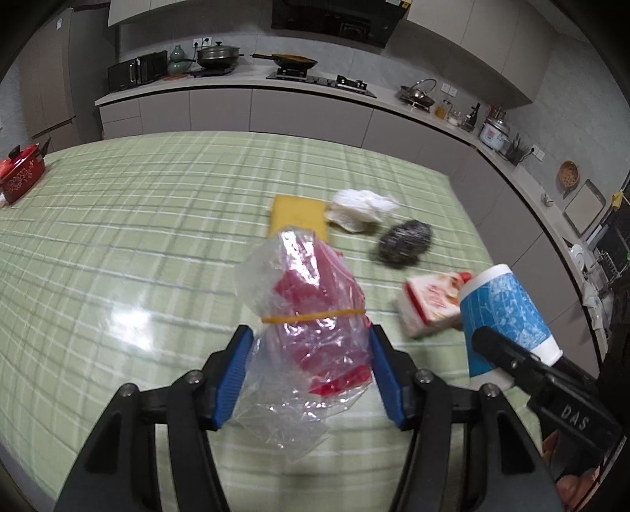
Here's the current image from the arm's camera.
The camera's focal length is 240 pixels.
**Question:** If I'm looking through this camera, how far away is the spot at pixel [385, 280]? Roughly is fine. Answer in a sentence.
**Answer:** From the lens, the spot at pixel [385, 280] is about 26 cm away.

**Question:** Find the depth of the carton at pixel [429, 301]. Roughly is fine. Answer in a sentence.
**Answer:** The camera's distance to the carton at pixel [429, 301] comes out to 21 cm.

**Question:** depth of the spot at pixel [397, 82]
Roughly is fine. Answer in a sentence.
**Answer:** In camera coordinates, the spot at pixel [397, 82] has a depth of 145 cm.

**Question:** Which is the closer of the two, the spot at pixel [495, 177] or the spot at pixel [239, 288]? Answer in a sentence.
**Answer:** Weighing the spot at pixel [495, 177] against the spot at pixel [239, 288] for camera distance, the nearer is the spot at pixel [239, 288].

**Question:** Looking at this photo, what's the depth of the spot at pixel [165, 260]? Roughly is fine. Answer in a sentence.
**Answer:** In camera coordinates, the spot at pixel [165, 260] has a depth of 22 cm.

**Question:** Checking: how far is the carton at pixel [429, 301] from the spot at pixel [406, 125]? Roughly is fine. Answer in a sentence.
**Answer:** The spot at pixel [406, 125] lies at a distance from the carton at pixel [429, 301] of about 157 cm.

**Question:** How much distance separates the camera from the spot at pixel [181, 83]? Roughly is fine. Answer in a sentence.
**Answer:** From the lens, the spot at pixel [181, 83] is about 106 cm away.

